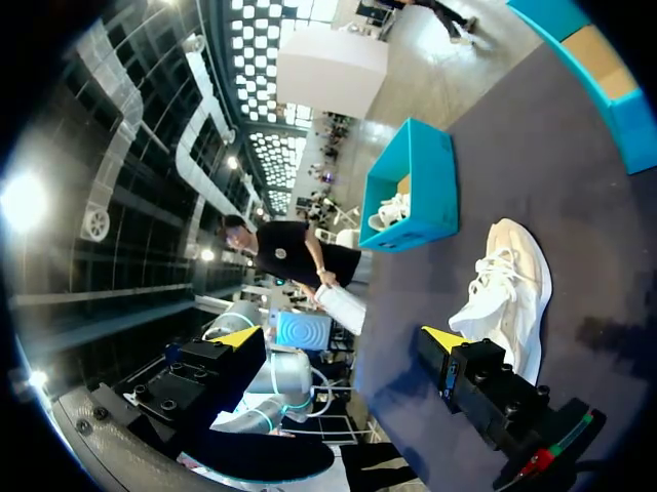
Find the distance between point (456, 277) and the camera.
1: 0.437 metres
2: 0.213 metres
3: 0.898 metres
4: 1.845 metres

1

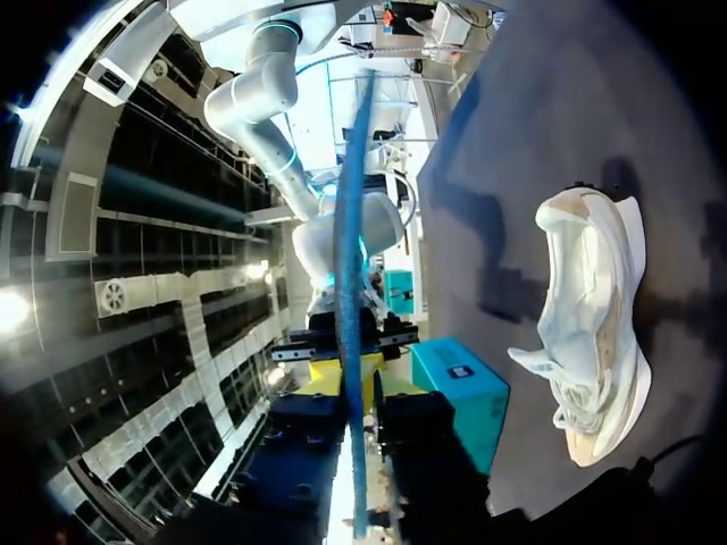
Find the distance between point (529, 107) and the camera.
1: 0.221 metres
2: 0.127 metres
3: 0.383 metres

1

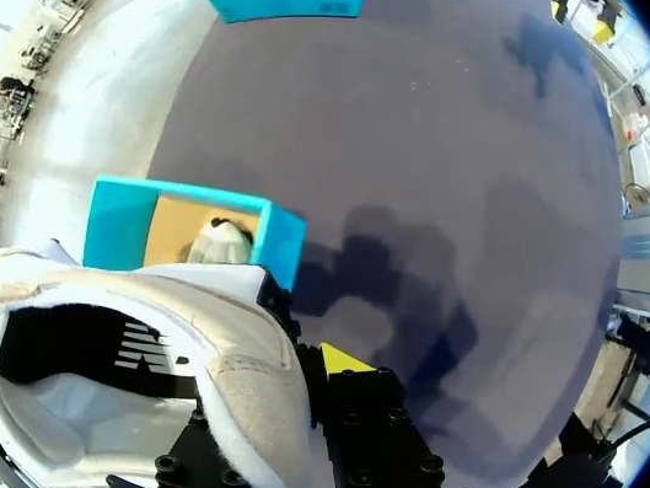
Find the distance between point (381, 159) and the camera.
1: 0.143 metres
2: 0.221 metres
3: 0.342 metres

3

